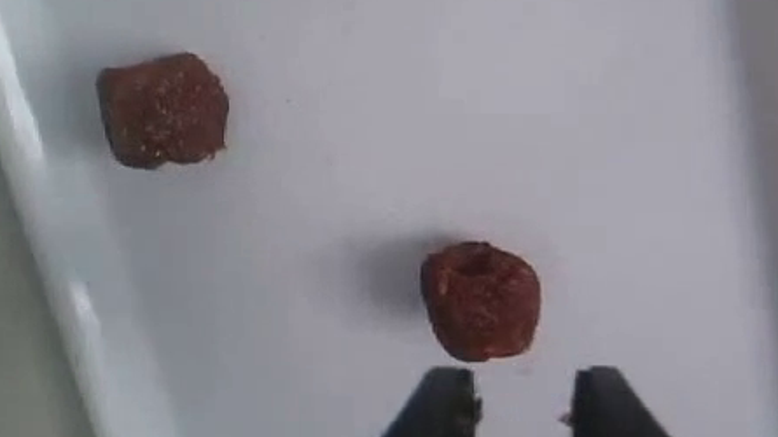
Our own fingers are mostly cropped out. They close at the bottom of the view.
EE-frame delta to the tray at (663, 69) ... right: 29mm / up: 35mm / forward: 75mm
